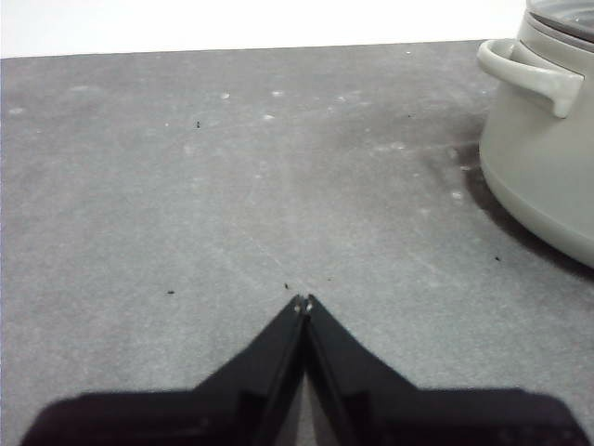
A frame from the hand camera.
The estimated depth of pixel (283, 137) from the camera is 17 inches.
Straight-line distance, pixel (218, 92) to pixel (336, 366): 20 inches.
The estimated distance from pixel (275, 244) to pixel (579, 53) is 8 inches.
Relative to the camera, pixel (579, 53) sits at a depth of 9 inches.
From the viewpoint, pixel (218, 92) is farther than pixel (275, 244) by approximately 9 inches.
